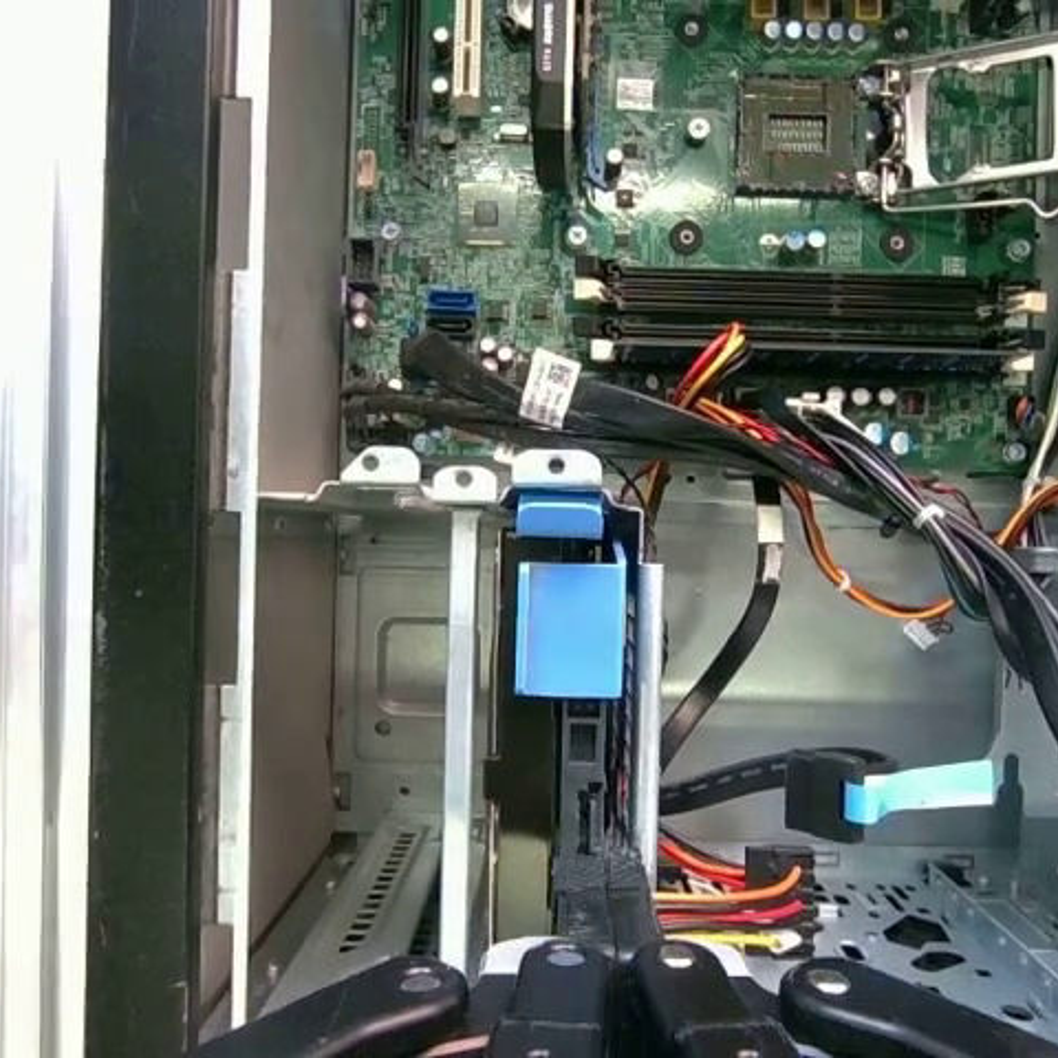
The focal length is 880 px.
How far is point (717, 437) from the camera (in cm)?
24.1
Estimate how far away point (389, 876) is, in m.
0.27
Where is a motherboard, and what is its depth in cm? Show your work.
Pixel: (602, 181)
Opposite edges: (351, 236), (1034, 236)
Size in pixels = 1034 - 351 = 683 px
Physical size: about 24.2 cm
Depth = focal length * physical size / size in pixels = 880 * 24.2 / 683 = 31.2 cm
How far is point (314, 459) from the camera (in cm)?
28.3
